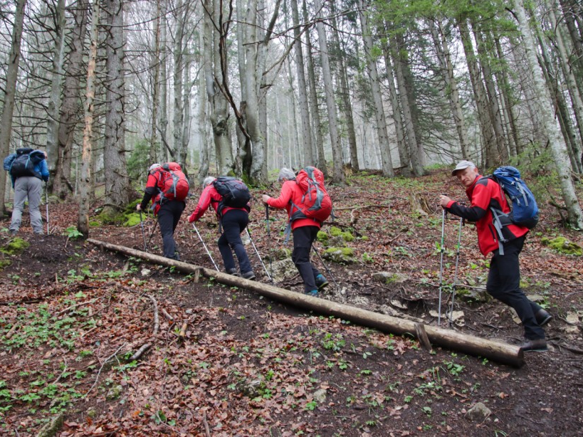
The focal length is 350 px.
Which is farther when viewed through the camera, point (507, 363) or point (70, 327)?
point (70, 327)

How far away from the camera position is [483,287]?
563 centimetres

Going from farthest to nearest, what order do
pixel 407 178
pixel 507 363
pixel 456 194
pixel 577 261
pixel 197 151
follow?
pixel 197 151
pixel 407 178
pixel 456 194
pixel 577 261
pixel 507 363

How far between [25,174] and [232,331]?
6534mm

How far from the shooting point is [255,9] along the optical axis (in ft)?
36.9

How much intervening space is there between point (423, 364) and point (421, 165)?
1869cm

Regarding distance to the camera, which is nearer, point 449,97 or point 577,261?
point 577,261

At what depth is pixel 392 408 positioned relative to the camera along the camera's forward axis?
10.7ft

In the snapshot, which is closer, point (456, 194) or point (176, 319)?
point (176, 319)

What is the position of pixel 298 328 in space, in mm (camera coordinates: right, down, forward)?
(88, 1433, 4570)

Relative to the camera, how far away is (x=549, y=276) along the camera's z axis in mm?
6390

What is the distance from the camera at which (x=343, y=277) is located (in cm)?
672

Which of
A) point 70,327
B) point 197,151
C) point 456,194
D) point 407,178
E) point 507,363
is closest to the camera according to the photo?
point 507,363

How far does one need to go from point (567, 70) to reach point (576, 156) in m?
4.44

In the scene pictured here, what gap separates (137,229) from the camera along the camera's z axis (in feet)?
31.1

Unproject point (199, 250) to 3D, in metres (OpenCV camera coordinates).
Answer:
(-2.13, 0.75, 8.04)

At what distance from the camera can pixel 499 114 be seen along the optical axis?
18.1 metres

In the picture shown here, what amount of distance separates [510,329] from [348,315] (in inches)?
87.5

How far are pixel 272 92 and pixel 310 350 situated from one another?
4286cm

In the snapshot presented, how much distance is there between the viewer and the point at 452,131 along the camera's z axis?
1422 inches

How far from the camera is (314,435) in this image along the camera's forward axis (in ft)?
9.66

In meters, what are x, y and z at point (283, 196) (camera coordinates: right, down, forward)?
(-0.13, -0.34, 5.47)

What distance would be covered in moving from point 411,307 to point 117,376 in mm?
4192
